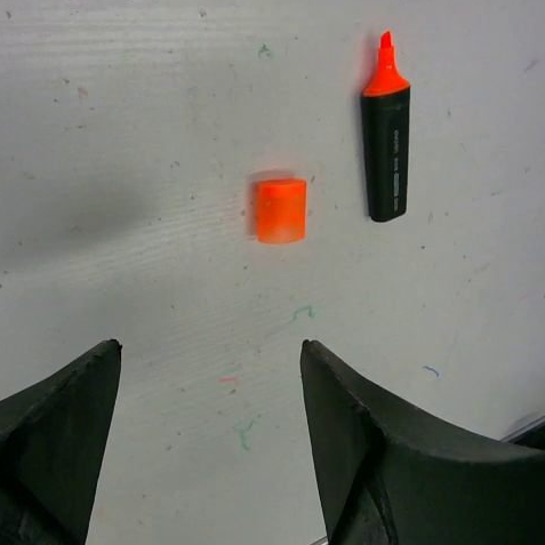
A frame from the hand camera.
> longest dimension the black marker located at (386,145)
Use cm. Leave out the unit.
9.9
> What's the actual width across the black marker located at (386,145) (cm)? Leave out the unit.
2.6
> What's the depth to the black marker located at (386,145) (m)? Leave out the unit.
0.239
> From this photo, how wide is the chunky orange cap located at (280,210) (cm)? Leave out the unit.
2.5
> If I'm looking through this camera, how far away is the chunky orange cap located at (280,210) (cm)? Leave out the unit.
22.5
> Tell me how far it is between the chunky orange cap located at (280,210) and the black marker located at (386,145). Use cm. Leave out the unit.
7.1
